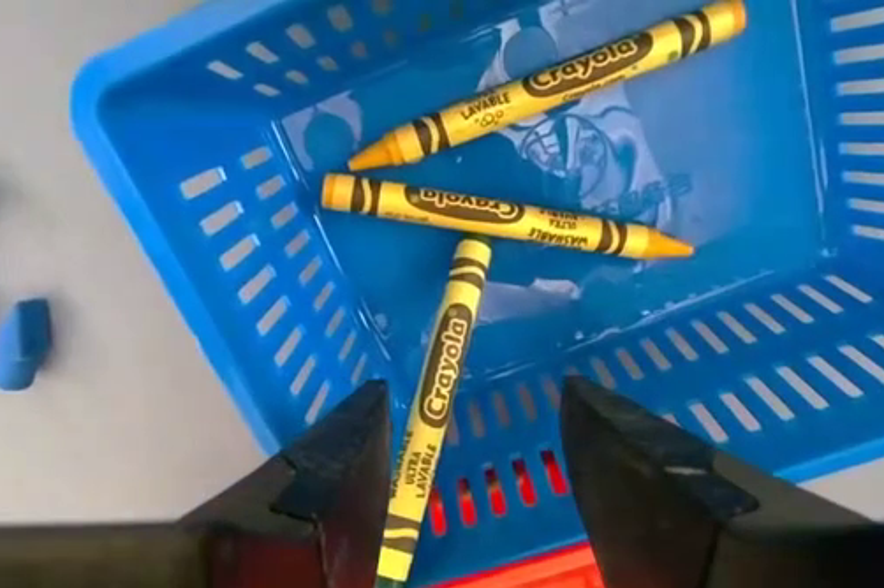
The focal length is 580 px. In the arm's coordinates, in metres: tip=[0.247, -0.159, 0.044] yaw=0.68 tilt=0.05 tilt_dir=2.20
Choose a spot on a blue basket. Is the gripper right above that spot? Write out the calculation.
Blue basket: at (844, 264)
Where the gripper would land: (466, 373)
Offset right in the picture: about 0.100 m
Offset up in the picture: about 0.018 m
Picture right, in the arm's axes = (cos(yaw), sin(yaw)) = (cos(0.68), sin(0.68)) = (0.778, 0.629)
Picture up, in the arm's axes = (-sin(yaw), cos(yaw)) = (-0.629, 0.778)
Move = offset right * picture right + offset up * picture up = 0.100 * (0.778, 0.629) + 0.018 * (-0.629, 0.778) = (0.066, 0.077) m
Goal = tip + move = (0.247, -0.159) + (0.066, 0.077) = (0.313, -0.082) m
Distance to move = sqrt(0.066^2 + 0.077^2) = 0.101 m
Lined up (within 0.02 m)? 0.101 >= 0.02, so no
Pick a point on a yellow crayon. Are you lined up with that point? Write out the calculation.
Yellow crayon: at (439, 396)
Where the gripper would land: (466, 373)
Offset right in the picture: about -0.006 m
Offset up in the picture: about -0.004 m
Picture right, in the arm's axes = (cos(yaw), sin(yaw)) = (cos(0.68), sin(0.68)) = (0.778, 0.629)
Picture up, in the arm's axes = (-sin(yaw), cos(yaw)) = (-0.629, 0.778)
Move = offset right * picture right + offset up * picture up = -0.006 * (0.778, 0.629) + (-0.004) * (-0.629, 0.778) = (-0.002, -0.007) m
Goal = tip + move = (0.247, -0.159) + (-0.002, -0.007) = (0.245, -0.166) m
Distance to move = sqrt((-0.002)^2 + (-0.007)^2) = 0.007 m
Lined up (within 0.02 m)? 0.007 < 0.02, so yes
